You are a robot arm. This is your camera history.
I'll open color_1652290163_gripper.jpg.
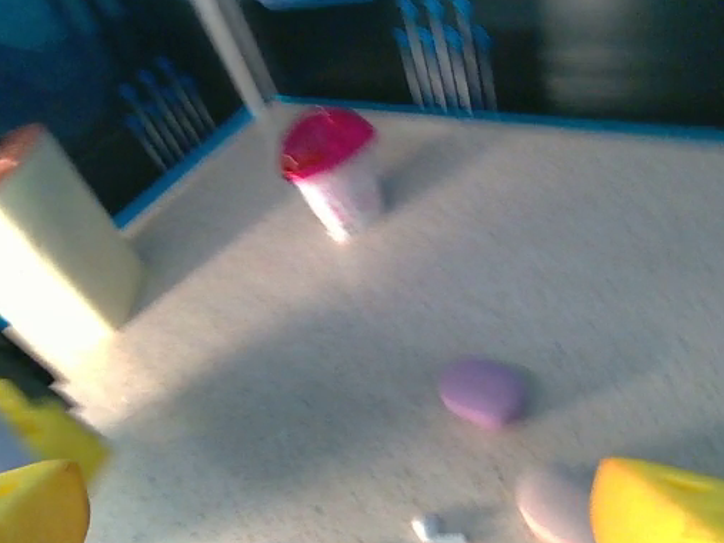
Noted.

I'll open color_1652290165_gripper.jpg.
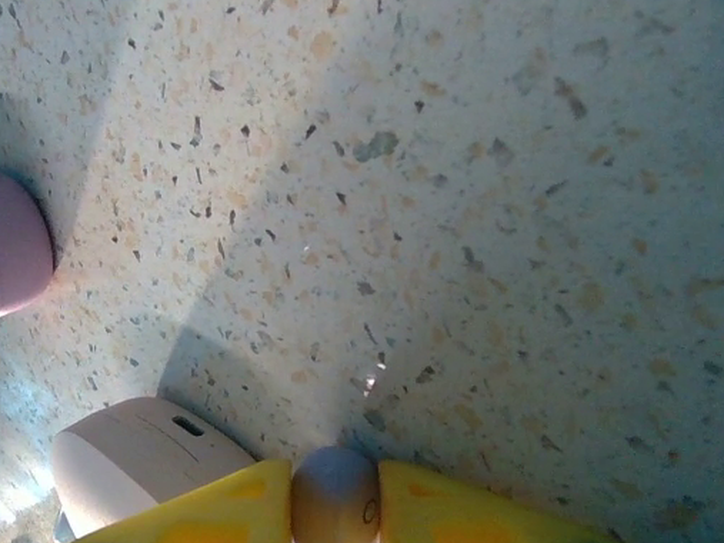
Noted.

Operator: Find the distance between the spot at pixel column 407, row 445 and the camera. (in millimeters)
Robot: about 90 mm
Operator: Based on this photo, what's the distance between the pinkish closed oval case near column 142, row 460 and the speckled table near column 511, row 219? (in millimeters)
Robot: about 82 mm
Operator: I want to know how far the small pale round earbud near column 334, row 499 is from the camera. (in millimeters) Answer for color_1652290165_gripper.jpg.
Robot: about 87 mm
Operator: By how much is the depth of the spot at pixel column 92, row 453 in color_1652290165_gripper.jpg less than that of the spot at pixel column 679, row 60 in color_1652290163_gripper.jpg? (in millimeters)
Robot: 411 mm
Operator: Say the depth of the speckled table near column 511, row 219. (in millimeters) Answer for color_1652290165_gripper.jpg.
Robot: about 70 mm
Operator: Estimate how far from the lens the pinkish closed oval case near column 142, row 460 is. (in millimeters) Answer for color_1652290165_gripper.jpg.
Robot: about 104 mm
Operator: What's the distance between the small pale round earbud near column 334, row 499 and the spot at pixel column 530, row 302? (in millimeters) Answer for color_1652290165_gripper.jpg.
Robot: about 43 mm
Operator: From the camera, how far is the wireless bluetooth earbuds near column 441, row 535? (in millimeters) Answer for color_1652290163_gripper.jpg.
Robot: about 341 mm
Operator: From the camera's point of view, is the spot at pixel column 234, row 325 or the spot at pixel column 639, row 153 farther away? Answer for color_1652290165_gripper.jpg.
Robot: the spot at pixel column 234, row 325
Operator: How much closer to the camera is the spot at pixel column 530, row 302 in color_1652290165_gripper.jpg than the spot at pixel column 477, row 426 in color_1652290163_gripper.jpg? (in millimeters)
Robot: 317 mm
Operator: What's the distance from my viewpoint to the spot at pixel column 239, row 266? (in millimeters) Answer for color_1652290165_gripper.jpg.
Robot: about 102 mm
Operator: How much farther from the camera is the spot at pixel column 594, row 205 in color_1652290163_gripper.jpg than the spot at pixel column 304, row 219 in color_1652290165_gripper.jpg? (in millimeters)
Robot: 414 mm
